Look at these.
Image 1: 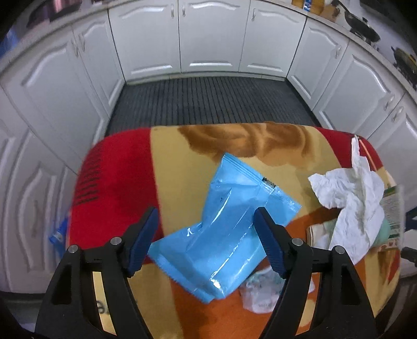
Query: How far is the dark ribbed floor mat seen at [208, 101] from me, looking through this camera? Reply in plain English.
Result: The photo places the dark ribbed floor mat seen at [208, 101] at a depth of 97.9 centimetres.
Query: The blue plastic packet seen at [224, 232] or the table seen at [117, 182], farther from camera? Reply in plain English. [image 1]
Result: Looking at the blue plastic packet seen at [224, 232] and the table seen at [117, 182], the one further back is the table.
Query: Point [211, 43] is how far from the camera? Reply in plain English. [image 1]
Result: Point [211, 43] is at a depth of 86.8 centimetres.
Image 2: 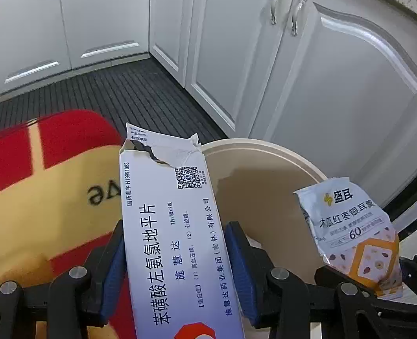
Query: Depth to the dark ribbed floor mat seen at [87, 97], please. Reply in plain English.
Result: Relative to the camera, the dark ribbed floor mat seen at [87, 97] sits at a depth of 104.3 centimetres.
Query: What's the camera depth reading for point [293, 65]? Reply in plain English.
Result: Relative to the camera, point [293, 65] sits at a depth of 54.1 centimetres.
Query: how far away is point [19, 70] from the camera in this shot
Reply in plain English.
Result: Along the camera's viewing axis, point [19, 70] is 90.0 centimetres out.
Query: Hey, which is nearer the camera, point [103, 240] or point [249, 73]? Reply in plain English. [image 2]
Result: Between point [103, 240] and point [249, 73], the lens is nearest to point [103, 240].
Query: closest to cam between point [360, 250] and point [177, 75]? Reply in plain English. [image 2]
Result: Point [360, 250] and point [177, 75] differ in depth, and the closer of them is point [360, 250].
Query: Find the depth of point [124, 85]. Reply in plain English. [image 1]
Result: The camera sees point [124, 85] at a depth of 104.3 centimetres.
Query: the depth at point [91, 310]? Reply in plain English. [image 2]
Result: The photo places point [91, 310] at a depth of 5.9 centimetres.
